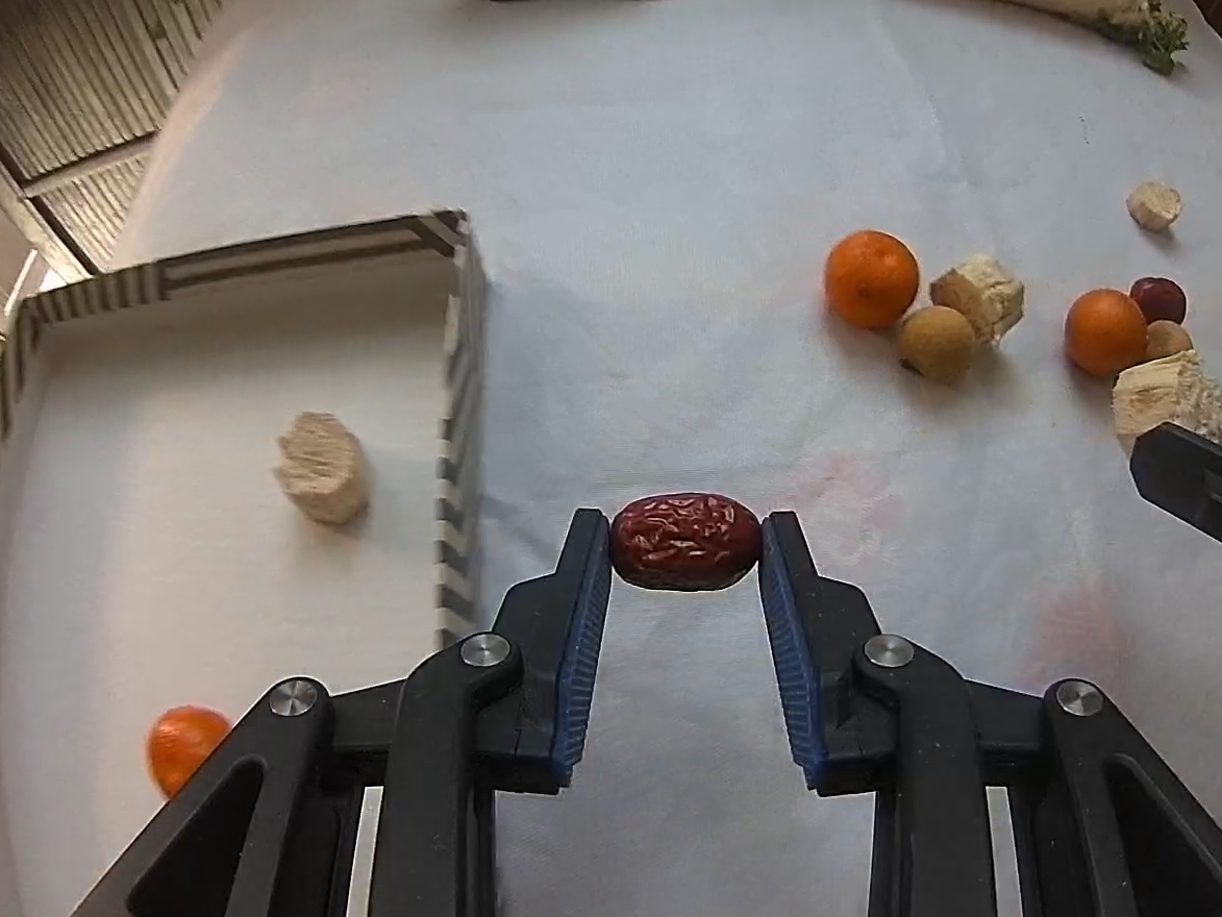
### Reading across the image the way English is read, which one comes earlier, the red date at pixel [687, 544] or the tangerine at pixel [872, 275]?
A) the red date
B) the tangerine
A) the red date

### Which side edge of the image, left or right, would the tangerine at pixel [872, 275] reach first if pushed sideways along the shortest route out?
A) right
B) left
A) right

### If this photo were converted to a disparity image with closer points shown lighter, which would be lighter, the tangerine at pixel [872, 275] or the red date?
A) the tangerine
B) the red date
B) the red date

